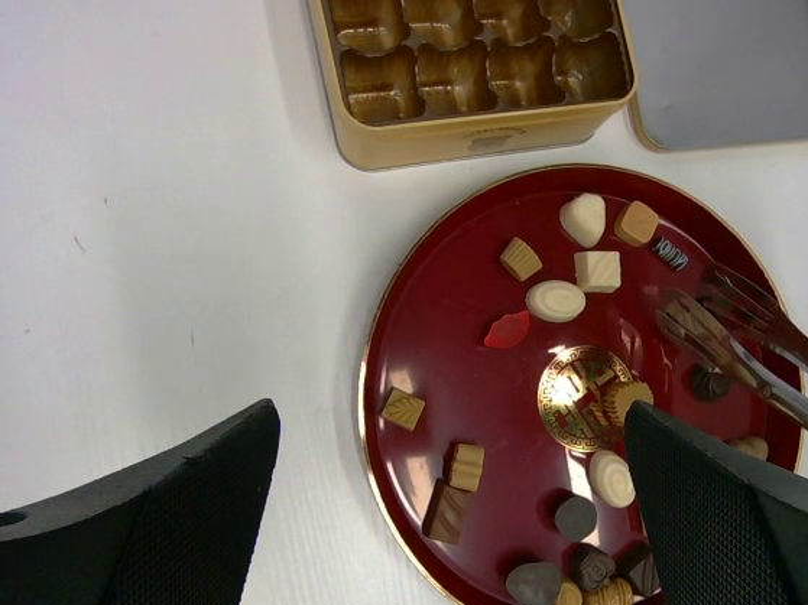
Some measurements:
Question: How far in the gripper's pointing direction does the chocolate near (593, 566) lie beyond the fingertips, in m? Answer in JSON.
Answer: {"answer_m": 0.039}

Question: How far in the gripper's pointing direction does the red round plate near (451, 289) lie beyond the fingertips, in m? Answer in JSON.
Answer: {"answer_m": 0.177}

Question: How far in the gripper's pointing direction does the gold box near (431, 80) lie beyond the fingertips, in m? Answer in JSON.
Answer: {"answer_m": 0.273}

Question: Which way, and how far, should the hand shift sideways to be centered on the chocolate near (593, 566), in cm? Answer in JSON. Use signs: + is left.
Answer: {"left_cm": -8.4}

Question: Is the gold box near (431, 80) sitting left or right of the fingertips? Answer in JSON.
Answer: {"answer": "left"}

